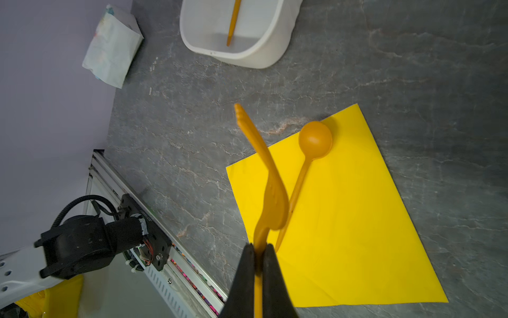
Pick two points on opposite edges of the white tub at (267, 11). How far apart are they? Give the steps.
Actual size ≈ 15.6 cm
Edge pixels: (180, 34), (290, 34)
Size in the image = 290 - 180 = 110 px
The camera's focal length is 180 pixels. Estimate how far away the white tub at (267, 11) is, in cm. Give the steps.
Distance from the camera = focal length * actual size / size in the image = 180 * 15.6 / 110 = 25.5 cm
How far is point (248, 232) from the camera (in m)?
0.273
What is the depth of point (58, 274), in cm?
27.9
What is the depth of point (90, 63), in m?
0.407
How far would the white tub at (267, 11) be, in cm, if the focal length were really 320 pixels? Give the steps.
Distance from the camera = focal length * actual size / size in the image = 320 * 15.6 / 110 = 45.4 cm
